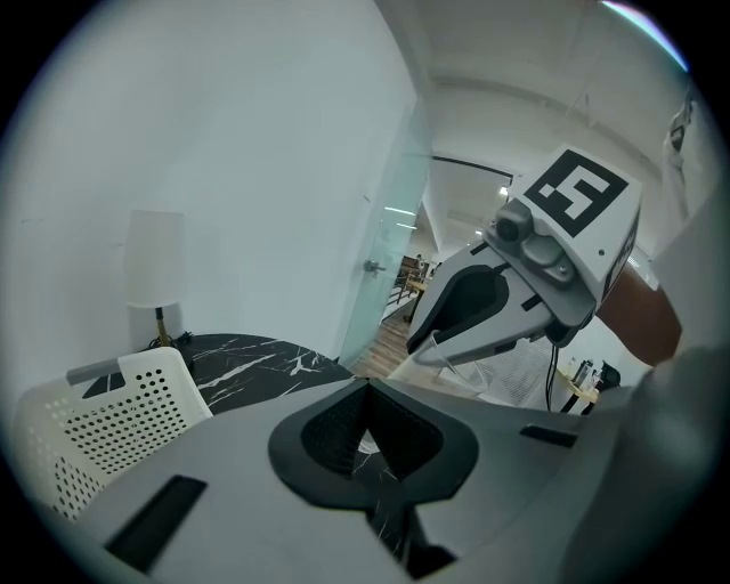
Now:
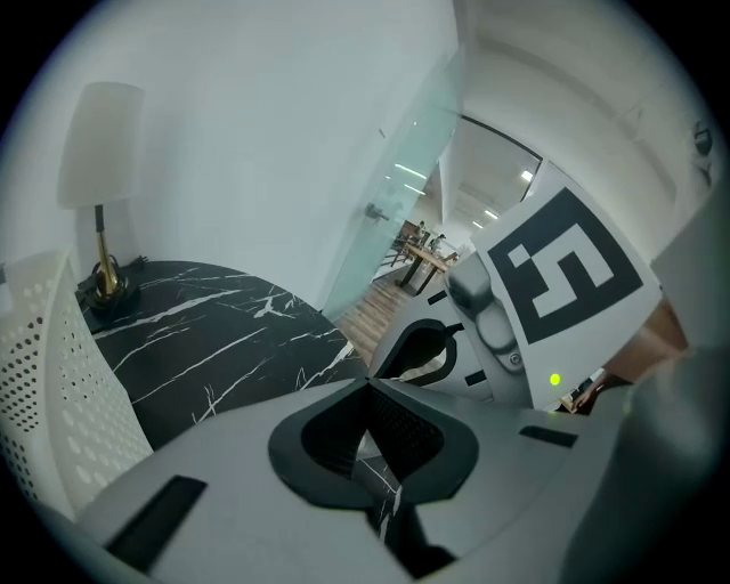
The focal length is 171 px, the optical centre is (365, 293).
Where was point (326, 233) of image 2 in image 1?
[334, 291]
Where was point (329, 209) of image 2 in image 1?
[333, 271]
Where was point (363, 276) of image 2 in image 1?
[371, 321]
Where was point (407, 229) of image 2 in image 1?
[406, 266]
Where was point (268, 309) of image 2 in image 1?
[299, 367]
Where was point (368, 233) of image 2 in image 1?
[370, 284]
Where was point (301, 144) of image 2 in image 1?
[304, 227]
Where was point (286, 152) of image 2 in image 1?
[294, 236]
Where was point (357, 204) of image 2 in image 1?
[356, 261]
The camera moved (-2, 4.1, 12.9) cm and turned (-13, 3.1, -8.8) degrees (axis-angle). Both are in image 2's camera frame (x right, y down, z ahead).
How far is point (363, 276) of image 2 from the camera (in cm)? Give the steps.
In image 1: (371, 321)
Lens distortion: small
Corrected for the turn = (371, 321) rotated by (13, -3.1, 8.8) degrees = (360, 282)
Shift in y = 282 − 276 = 6 px, too small to triangulate
Depth by eye ≈ 148.2 cm
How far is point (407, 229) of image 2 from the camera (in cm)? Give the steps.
In image 1: (406, 266)
Lens distortion: small
Corrected for the turn = (406, 266) rotated by (13, -3.1, 8.8) degrees = (405, 231)
Shift in x = 405 − 407 = -2 px, too small to triangulate
Depth by eye ≈ 360.0 cm
